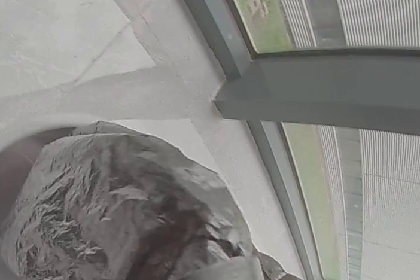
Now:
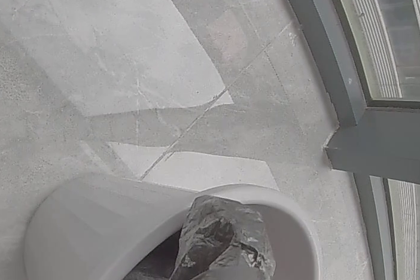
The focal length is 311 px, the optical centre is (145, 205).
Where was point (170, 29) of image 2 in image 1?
[44, 2]
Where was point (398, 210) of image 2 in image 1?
[304, 155]
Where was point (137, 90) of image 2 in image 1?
[17, 59]
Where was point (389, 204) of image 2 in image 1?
[287, 149]
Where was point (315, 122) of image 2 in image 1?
[199, 77]
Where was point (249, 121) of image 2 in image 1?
[129, 79]
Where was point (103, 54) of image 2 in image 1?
out of view
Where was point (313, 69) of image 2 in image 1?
[194, 28]
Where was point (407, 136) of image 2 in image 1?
[286, 81]
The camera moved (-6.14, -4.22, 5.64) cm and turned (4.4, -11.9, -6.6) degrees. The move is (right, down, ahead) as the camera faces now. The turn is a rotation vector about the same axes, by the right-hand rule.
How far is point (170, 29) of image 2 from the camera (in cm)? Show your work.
Match in image 1: (44, 2)
Lens distortion: too large to triangulate
Estimated depth ~ 37.6 cm
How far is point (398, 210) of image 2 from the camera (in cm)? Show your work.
Match in image 1: (304, 155)
Lens distortion: too large to triangulate
Estimated depth ~ 74.9 cm
